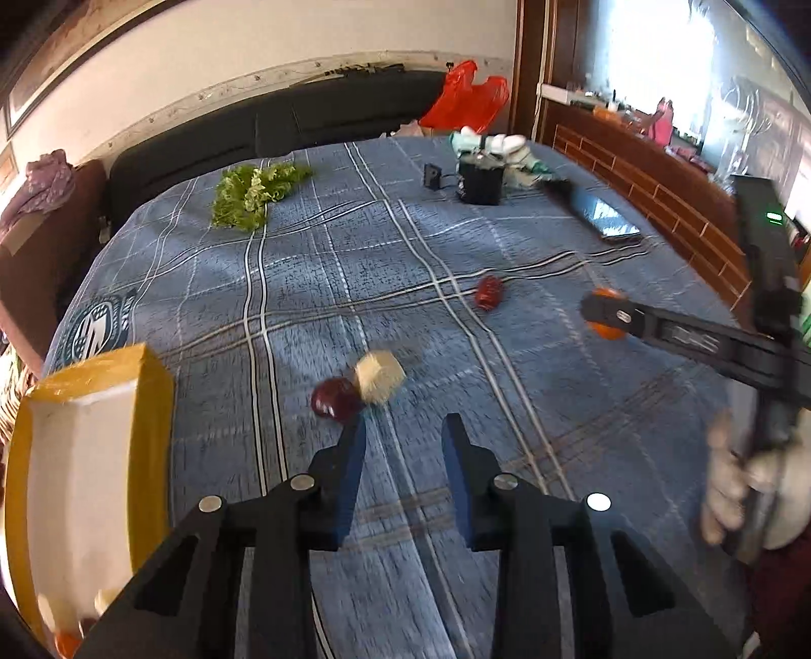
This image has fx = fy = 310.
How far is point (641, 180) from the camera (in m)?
0.666
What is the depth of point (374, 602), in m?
0.116
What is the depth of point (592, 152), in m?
0.832
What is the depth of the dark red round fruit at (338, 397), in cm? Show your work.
True size ~ 2.8 cm
Endpoints: (316, 413), (355, 387)
Size in the image = sqrt((355 - 316)**2 + (413 - 387)**2) = 47 px
Distance from the camera = focal length * true size / size in the image = 310 * 2.8 / 47 = 18.5 cm
